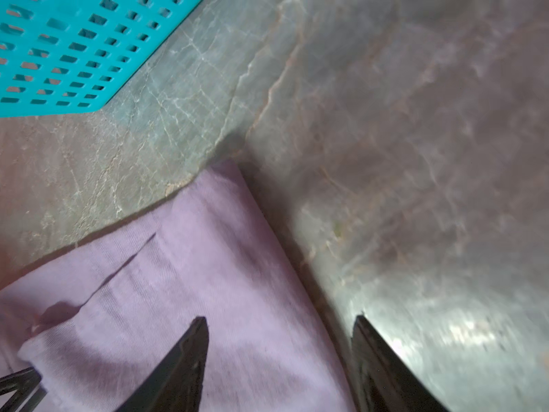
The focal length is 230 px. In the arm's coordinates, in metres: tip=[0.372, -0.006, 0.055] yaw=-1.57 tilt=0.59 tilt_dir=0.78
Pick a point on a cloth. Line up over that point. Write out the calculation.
Cloth: at (107, 306)
Going straight down, the gripper lands at: (305, 297)
Offset right in the picture ≈ -0.162 m
Offset up in the picture ≈ -0.034 m
Picture right, in the arm's axes = (cos(yaw), sin(yaw)) = (cos(-1.57), sin(-1.57)) = (0.001, -1.000)
Picture up, in the arm's axes = (-sin(yaw), cos(yaw)) = (1.000, 0.001)
Move = offset right * picture right + offset up * picture up = -0.162 * (0.001, -1.000) + (-0.034) * (1.000, 0.001) = (-0.034, 0.162) m
Goal = tip + move = (0.372, -0.006) + (-0.034, 0.162) = (0.338, 0.156) m
Length of the move = sqrt((-0.034)^2 + 0.162^2) = 0.166 m
Lined up before the move (within 0.02 m)? 0.166 >= 0.02, so no
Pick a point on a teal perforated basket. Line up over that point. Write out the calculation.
Teal perforated basket: at (44, 56)
Going straight down, the gripper lands at: (305, 297)
Offset right in the picture ≈ -0.127 m
Offset up in the picture ≈ 0.120 m
Picture right, in the arm's axes = (cos(yaw), sin(yaw)) = (cos(-1.57), sin(-1.57)) = (0.001, -1.000)
Picture up, in the arm's axes = (-sin(yaw), cos(yaw)) = (1.000, 0.001)
Move = offset right * picture right + offset up * picture up = -0.127 * (0.001, -1.000) + 0.120 * (1.000, 0.001) = (0.120, 0.127) m
Goal = tip + move = (0.372, -0.006) + (0.120, 0.127) = (0.492, 0.121) m
Length of the move = sqrt(0.120^2 + 0.127^2) = 0.175 m
Lined up before the move (within 0.02 m)? 0.175 >= 0.02, so no
